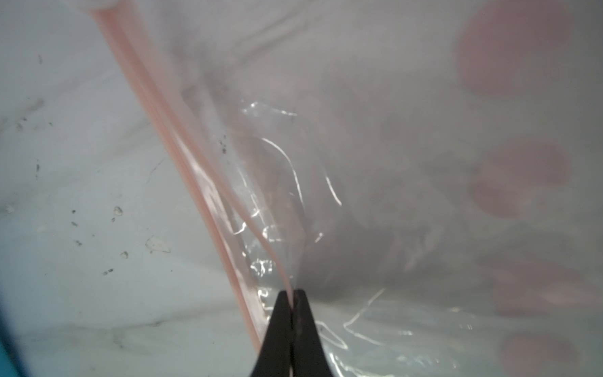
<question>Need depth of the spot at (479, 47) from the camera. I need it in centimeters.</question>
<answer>6.4 cm</answer>
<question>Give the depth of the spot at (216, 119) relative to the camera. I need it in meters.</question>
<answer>0.082 m</answer>
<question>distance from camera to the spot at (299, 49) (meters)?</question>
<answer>0.070 m</answer>
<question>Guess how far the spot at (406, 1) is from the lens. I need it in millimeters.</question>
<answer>62 mm</answer>
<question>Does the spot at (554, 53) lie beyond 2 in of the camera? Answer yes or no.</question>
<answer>Yes</answer>
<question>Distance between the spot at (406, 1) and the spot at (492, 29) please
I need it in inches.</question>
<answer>0.9 in</answer>
